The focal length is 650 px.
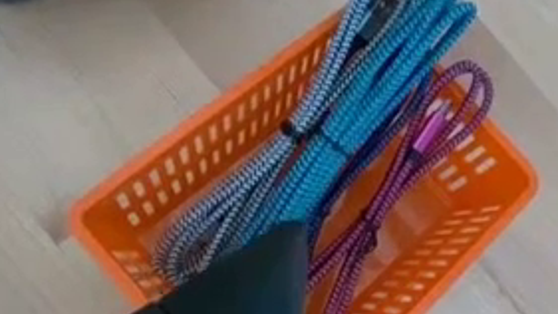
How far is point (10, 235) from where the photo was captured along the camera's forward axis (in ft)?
0.943

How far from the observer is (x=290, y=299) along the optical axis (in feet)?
0.318

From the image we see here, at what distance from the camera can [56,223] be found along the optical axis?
0.291 meters

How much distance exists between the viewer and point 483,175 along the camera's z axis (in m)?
0.280

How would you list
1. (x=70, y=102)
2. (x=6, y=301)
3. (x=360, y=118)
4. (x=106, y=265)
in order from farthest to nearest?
(x=70, y=102), (x=6, y=301), (x=360, y=118), (x=106, y=265)

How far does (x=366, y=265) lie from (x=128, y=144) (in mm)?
119

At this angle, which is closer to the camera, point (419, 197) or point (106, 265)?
point (106, 265)

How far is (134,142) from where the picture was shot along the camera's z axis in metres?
0.303

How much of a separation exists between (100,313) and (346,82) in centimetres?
13.8

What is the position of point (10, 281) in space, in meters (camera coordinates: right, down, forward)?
(-0.105, 0.049, 0.283)

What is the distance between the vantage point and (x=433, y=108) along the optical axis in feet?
0.872

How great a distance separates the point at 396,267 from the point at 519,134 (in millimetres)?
105

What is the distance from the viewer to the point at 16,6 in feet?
1.026

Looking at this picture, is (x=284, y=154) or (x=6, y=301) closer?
(x=284, y=154)

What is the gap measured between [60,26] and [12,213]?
0.086 metres

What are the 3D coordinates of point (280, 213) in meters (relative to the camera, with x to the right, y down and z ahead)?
(0.002, 0.022, 0.254)

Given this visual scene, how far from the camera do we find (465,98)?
0.872ft

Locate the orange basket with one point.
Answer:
(223, 183)
